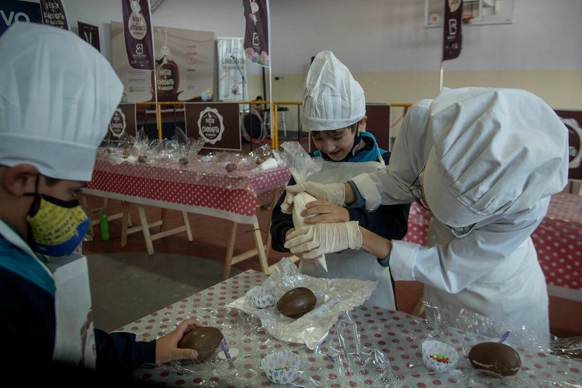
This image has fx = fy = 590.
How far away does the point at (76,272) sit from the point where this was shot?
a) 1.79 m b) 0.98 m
b)
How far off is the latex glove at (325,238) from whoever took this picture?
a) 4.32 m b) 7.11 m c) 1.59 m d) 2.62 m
c)
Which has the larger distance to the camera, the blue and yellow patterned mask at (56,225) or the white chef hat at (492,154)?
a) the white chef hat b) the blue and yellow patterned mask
a)
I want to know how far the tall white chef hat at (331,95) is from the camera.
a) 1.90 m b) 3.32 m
a)
